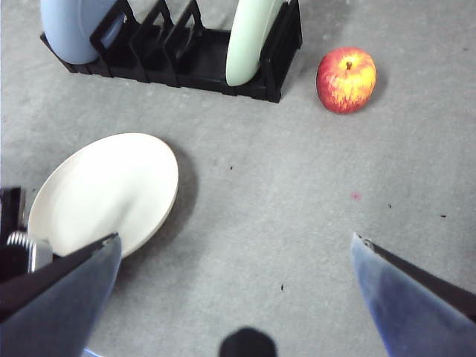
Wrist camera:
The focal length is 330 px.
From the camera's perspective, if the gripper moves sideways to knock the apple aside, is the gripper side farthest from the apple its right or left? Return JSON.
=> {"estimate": "left"}
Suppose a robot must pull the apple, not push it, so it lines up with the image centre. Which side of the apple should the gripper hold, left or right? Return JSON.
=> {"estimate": "left"}
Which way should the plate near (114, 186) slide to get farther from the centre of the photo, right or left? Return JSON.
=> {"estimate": "left"}
